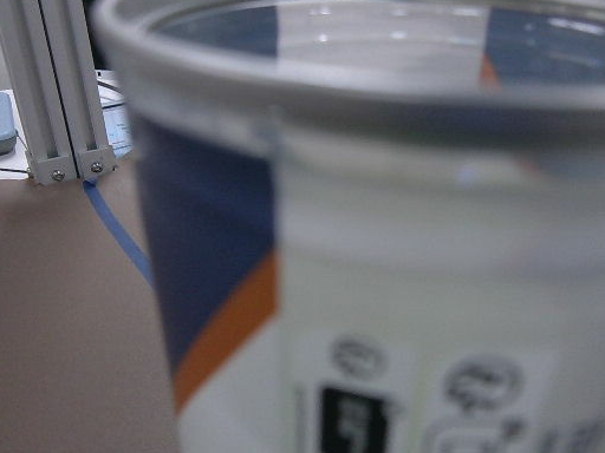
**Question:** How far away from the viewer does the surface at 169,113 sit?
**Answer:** 14.3 cm.

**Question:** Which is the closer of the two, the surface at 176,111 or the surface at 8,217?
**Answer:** The surface at 176,111.

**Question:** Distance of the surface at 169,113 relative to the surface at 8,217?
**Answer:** 35.7 cm.

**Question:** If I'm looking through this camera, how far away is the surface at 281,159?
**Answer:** 12.2 cm.

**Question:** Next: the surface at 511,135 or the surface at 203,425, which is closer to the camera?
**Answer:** The surface at 511,135.

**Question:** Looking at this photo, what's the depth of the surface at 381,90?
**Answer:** 12.4 cm.

